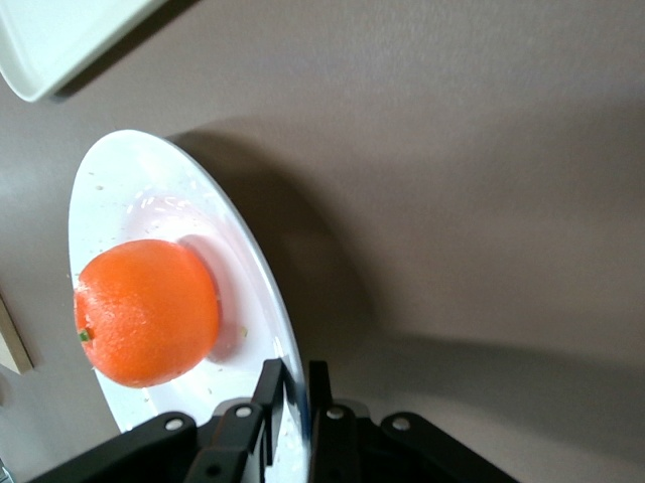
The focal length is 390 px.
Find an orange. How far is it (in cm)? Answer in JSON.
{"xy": [146, 307], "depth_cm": 16.9}
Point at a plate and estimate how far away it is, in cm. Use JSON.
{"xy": [139, 188], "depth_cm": 19.9}
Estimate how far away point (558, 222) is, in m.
0.12
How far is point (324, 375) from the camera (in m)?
0.14
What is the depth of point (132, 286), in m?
0.17
